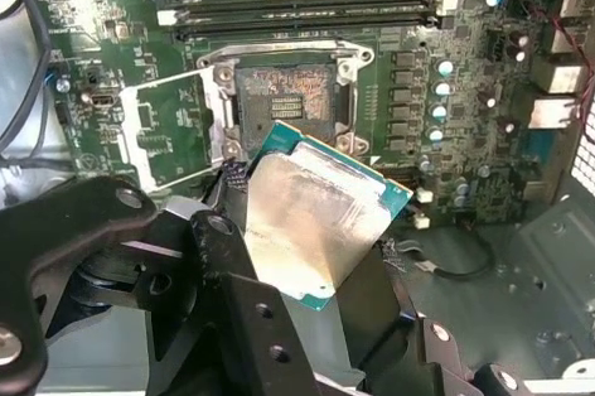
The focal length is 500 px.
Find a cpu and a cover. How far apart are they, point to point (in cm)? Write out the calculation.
Cpu: pixel (323, 217), depth ≈ 14.3 cm
Cover: pixel (161, 129), depth ≈ 31.6 cm
Offset in the image plane ≈ 10.9 cm
Depth offset = 31.6 - 14.3 = 17.3 cm
Total distance = √(offset in the image plane² + depth offset²) = √(10.9² + 17.3²) = 20.4 cm
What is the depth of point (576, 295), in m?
0.246
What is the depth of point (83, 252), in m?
0.087
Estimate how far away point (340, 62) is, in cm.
28.6
